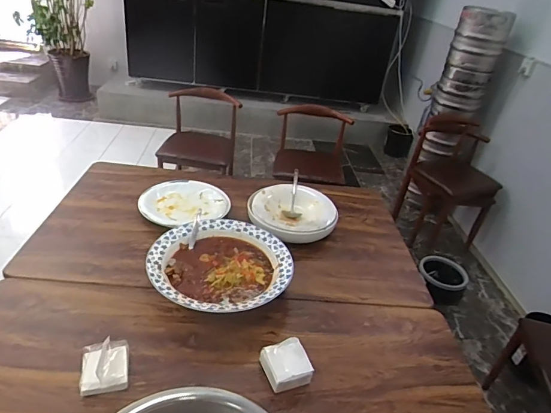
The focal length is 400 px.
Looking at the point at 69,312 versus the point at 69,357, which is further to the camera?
the point at 69,312

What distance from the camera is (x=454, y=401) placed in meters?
0.882

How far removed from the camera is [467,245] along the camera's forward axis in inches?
104.10

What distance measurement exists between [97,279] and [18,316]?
194mm

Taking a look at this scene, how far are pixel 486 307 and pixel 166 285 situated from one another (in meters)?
1.851

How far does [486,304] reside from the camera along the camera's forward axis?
2.140 m

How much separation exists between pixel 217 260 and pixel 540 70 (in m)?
2.310

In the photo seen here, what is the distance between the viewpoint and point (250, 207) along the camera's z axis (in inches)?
52.26

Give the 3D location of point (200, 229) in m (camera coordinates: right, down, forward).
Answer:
(-0.227, 0.070, 1.201)

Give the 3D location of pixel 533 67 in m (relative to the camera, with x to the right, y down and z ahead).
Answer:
(1.560, -0.837, 2.399)

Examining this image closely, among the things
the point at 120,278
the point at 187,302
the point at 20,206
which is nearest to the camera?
the point at 187,302

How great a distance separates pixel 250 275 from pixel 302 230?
0.943 feet

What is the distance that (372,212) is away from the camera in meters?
1.514

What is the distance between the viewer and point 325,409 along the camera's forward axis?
81.5 cm

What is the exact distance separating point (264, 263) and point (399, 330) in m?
0.399

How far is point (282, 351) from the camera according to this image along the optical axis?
2.865 ft

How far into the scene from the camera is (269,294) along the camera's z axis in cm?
98.0

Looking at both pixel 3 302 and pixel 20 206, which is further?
pixel 20 206

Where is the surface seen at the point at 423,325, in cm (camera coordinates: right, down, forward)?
(39.5, 31.8, 105.9)

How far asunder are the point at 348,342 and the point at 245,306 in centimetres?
27.4

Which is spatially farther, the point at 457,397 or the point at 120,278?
the point at 120,278

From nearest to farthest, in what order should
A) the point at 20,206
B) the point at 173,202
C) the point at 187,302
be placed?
1. the point at 187,302
2. the point at 173,202
3. the point at 20,206

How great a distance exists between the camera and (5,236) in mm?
2212
